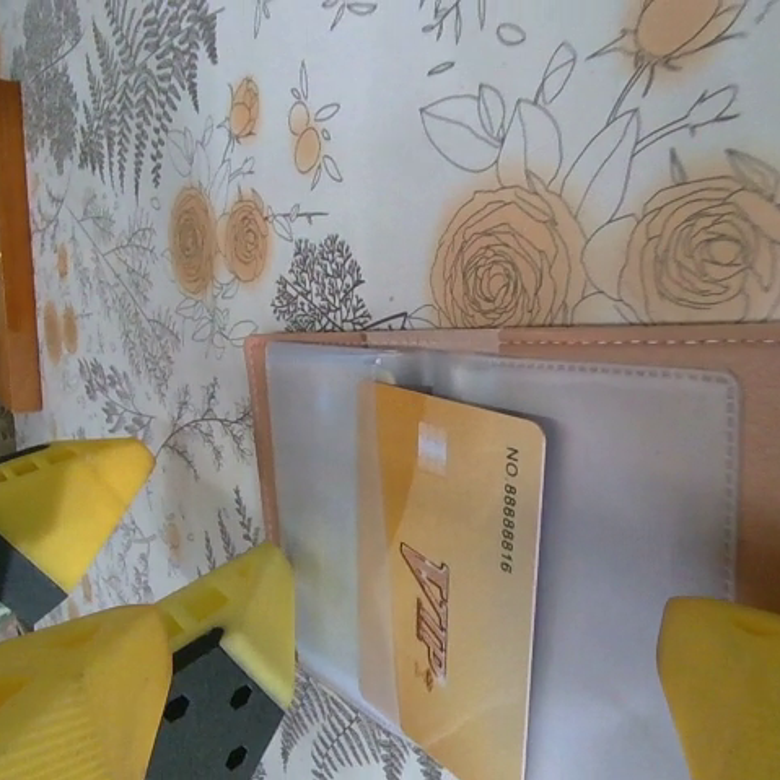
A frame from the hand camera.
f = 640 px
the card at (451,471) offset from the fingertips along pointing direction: 4 centimeters
